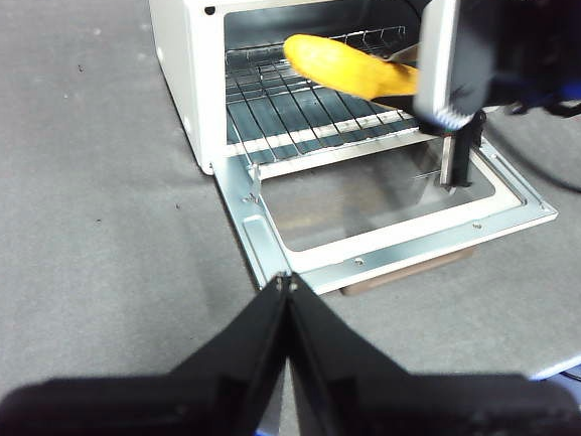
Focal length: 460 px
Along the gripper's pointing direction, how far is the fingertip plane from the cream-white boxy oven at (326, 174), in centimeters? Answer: 36.8 cm.
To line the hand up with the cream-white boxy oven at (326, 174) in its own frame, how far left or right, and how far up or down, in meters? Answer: Right 0.043 m; down 0.082 m.
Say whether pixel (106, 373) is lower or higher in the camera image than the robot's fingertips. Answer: Lower.
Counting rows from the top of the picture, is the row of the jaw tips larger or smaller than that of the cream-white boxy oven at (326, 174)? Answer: Larger.
